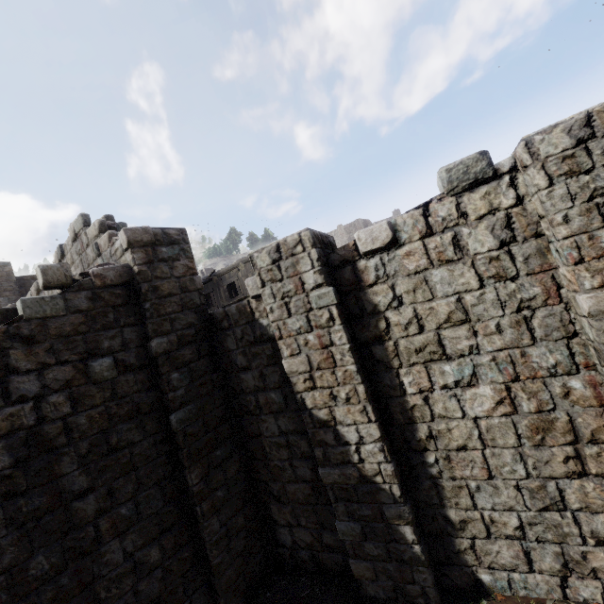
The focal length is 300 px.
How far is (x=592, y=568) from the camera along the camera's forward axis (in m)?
4.16

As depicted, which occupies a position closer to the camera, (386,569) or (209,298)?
(386,569)

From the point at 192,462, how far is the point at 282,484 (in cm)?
187

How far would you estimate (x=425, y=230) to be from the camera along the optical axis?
182 inches

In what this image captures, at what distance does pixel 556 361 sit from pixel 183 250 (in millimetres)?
6845

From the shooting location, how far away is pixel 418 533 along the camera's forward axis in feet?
15.8

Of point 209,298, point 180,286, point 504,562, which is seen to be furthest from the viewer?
point 209,298

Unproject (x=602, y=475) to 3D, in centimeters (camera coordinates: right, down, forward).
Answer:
(400, 230, 402)

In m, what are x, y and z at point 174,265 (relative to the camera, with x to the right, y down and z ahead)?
(-2.70, -0.77, 6.38)

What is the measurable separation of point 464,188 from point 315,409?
4170 millimetres

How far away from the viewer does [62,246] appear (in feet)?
29.2

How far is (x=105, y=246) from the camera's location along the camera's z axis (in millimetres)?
7133

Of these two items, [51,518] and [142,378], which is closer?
[51,518]

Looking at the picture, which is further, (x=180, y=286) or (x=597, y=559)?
(x=180, y=286)

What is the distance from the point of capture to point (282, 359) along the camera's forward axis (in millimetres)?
5902

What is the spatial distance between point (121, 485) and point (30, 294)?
35.8ft

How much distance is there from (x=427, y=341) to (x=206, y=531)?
529 cm

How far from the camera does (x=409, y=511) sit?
15.5 feet

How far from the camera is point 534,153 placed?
3.67 metres

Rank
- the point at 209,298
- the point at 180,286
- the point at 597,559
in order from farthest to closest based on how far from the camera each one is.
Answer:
1. the point at 209,298
2. the point at 180,286
3. the point at 597,559

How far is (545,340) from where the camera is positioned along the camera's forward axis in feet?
13.5

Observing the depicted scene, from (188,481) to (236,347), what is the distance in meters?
2.63

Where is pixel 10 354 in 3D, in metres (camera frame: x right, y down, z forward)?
(-4.32, 0.78, 4.48)
